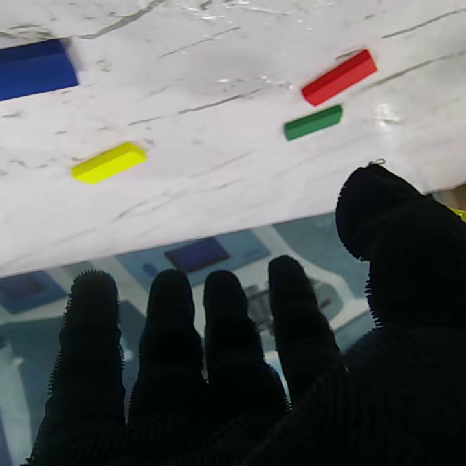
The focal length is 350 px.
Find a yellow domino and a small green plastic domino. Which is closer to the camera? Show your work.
Yellow domino: pixel (115, 160), depth: about 21.6 cm
Small green plastic domino: pixel (325, 118), depth: about 25.3 cm
Comparison: 21.6 < 25.3
Answer: yellow domino
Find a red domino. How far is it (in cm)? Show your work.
Position in the image: (357, 68)
Edge pixels: (305, 98), (372, 59)
Size in the image = sqrt((372 - 305)^2 + (98 - 59)^2) = 78 px
Actual size: about 4.3 cm
Distance = focal length * actual size / size in the image = 350 * 4.3 / 78 = 19.3 cm
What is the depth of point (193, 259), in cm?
71.4
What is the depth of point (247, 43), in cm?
16.2
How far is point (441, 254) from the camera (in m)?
0.062
